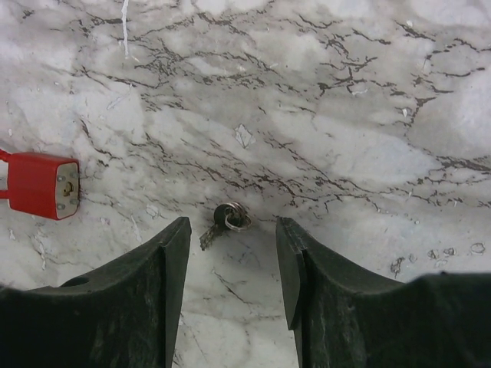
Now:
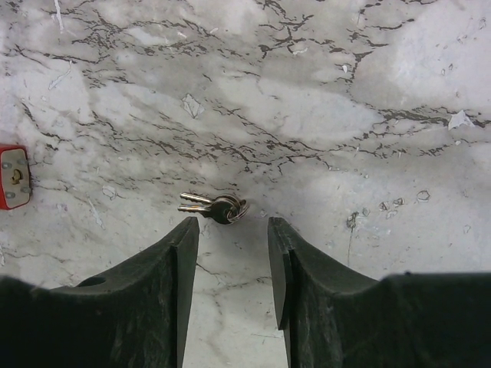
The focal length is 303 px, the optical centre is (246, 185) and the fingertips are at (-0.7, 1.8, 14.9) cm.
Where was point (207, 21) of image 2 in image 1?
[268, 56]
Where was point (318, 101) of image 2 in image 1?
[373, 142]
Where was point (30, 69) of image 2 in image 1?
[92, 89]
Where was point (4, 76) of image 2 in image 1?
[68, 94]
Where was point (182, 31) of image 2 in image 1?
[242, 63]
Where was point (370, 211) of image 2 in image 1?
[417, 258]
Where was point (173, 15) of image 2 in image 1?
[235, 48]
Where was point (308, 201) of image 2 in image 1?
[351, 241]
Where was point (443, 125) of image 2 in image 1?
out of view
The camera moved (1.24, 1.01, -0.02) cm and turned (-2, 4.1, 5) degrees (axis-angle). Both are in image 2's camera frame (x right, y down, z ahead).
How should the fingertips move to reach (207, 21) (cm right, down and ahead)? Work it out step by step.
Match in image 1: (268, 56)
Lens distortion: small
Corrected for the turn = (268, 56) rotated by (2, -4.1, -5) degrees = (235, 43)
Disparity in x = 235 − 207 = 28 px
Pixels from centre = 235 − 246 = -11 px
Depth = (focal length × move right − pixels from centre × move ahead) / disparity = (303 × 1.24 − (-11) × (-0.02)) / 28 = (375.72 − 0.22) / 28 = 375.5 / 28 = 13.4 cm
Right of the camera = (x − centre x) × depth / focal length = (207 − 246) × 13.4 / 303 = -1.7 cm
Down from the camera = (y − centre y) × depth / focal length = (21 − 185) × 13.4 / 303 = -7.3 cm
Offset = (right, down, depth) − fingertips = (-1.7, -7.3, 13.4) − (-0.7, 1.8, 14.9) = (-1.0, -9.1, -1.5) cm
Is that point where the fingertips would close? no
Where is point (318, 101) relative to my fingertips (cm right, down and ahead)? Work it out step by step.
Match in image 1: (373, 142)
Lens distortion: small
Corrected for the turn = (373, 142) rotated by (2, -4.1, -5) degrees = (344, 123)
Disparity in x = 344 − 318 = 26 px
Pixels from centre = 344 − 246 = 98 px
Depth = (focal length × move right − pixels from centre × move ahead) / disparity = (303 × 1.24 − 98 × (-0.02)) / 26 = (375.72 − (-1.96)) / 26 = 377.68 / 26 = 14.5 cm
Right of the camera = (x − centre x) × depth / focal length = (318 − 246) × 14.5 / 303 = 3.4 cm
Down from the camera = (y − centre y) × depth / focal length = (101 − 185) × 14.5 / 303 = -4.0 cm
Offset = (right, down, depth) − fingertips = (3.4, -4.0, 14.5) − (-0.7, 1.8, 14.9) = (4.1, -5.8, -0.4) cm
Is that point where the fingertips would close? no
